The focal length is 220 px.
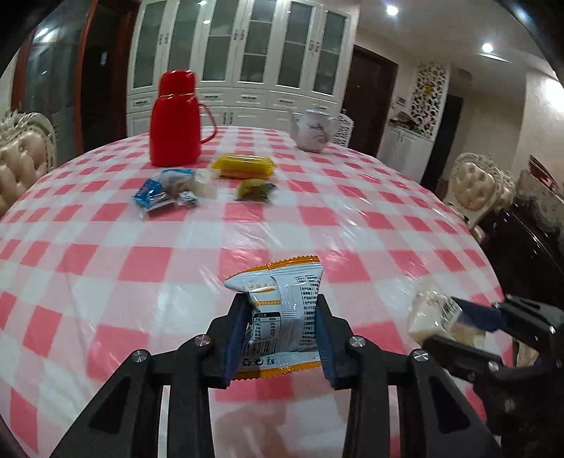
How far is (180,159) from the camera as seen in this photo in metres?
0.44

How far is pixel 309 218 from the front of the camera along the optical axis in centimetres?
32.2

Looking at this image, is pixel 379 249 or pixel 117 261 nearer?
pixel 117 261

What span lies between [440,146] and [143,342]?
4224 millimetres

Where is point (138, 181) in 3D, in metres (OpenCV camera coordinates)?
(-0.283, -0.124, 0.362)

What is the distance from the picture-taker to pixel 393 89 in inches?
98.74

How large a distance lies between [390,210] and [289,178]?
22.4 centimetres

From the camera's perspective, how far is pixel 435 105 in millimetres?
2106

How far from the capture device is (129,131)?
5.667 ft

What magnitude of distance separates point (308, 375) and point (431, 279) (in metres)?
0.22

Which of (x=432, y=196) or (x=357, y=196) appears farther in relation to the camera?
(x=432, y=196)

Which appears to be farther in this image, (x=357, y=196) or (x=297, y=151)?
(x=297, y=151)

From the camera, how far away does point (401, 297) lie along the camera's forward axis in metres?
0.21

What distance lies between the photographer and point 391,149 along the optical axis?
296.8 centimetres

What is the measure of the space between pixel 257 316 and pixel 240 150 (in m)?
0.58

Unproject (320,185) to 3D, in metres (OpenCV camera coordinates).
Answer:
(0.091, -0.121, 0.440)

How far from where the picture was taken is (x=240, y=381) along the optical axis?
13.1 centimetres

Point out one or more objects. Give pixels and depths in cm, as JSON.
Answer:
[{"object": "yellow wrapped bar", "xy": [244, 166], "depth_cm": 39.2}, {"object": "green-and-yellow wrapped sweet", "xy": [254, 189], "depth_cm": 33.3}, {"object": "pink-and-white checked plastic tablecloth", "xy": [105, 264], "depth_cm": 19.0}, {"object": "white porcelain teapot", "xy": [313, 132], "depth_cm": 62.4}, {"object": "tall red thermos jug", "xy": [175, 119], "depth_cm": 38.3}]
